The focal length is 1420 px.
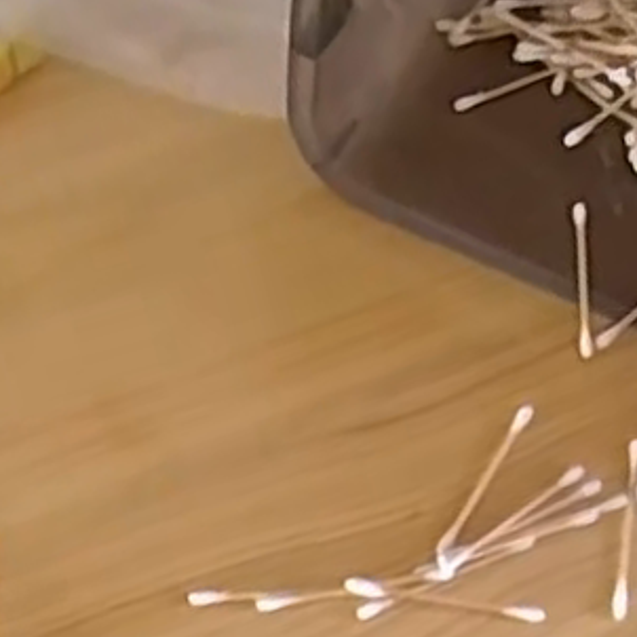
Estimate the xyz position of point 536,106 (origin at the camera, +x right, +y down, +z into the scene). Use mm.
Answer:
(96, -93, 622)

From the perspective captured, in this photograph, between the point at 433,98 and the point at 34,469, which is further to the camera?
the point at 433,98

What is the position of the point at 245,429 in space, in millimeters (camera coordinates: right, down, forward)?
(-28, 42, 540)

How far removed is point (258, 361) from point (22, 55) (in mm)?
175

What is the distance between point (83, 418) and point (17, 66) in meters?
0.17

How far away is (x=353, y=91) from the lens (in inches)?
23.88

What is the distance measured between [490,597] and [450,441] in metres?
0.06

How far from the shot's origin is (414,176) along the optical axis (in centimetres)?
59.7

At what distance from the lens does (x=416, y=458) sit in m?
0.54

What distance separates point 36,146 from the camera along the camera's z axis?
1.927ft

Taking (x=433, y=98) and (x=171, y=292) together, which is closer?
(x=171, y=292)

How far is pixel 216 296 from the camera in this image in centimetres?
56.0

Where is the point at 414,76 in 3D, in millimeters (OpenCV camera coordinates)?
(42, -106, 619)

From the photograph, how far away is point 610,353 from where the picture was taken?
56.5 centimetres

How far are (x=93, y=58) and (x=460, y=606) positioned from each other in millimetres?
281

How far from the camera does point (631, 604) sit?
0.52m

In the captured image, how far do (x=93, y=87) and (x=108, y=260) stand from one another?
0.287 feet

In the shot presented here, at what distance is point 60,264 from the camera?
1.845ft

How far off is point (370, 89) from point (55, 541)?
23.3 cm

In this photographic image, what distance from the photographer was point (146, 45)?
0.61 meters
